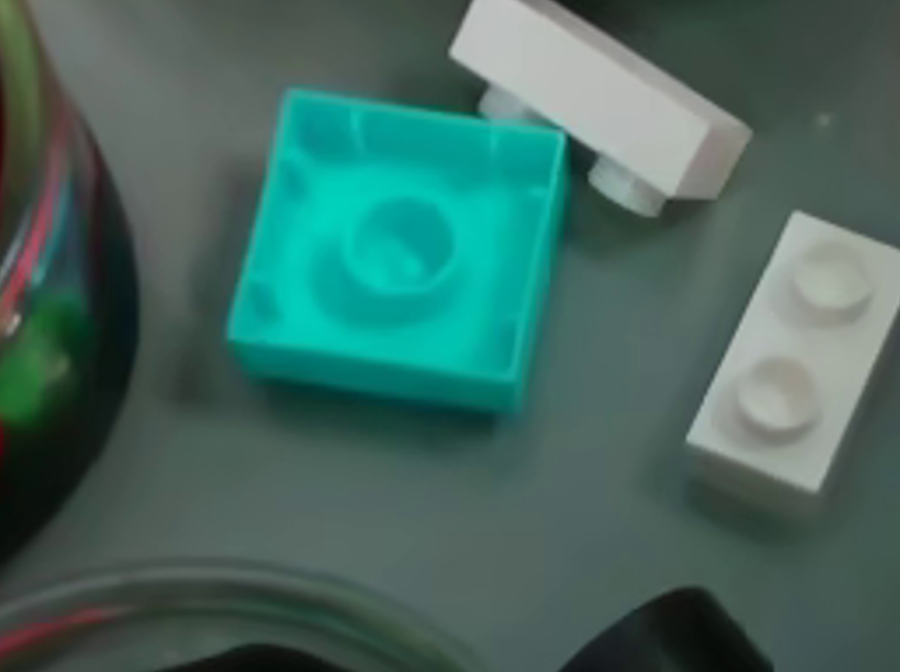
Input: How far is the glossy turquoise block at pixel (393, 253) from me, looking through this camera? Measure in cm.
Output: 23.7 centimeters
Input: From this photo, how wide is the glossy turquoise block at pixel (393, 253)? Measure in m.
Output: 0.032 meters
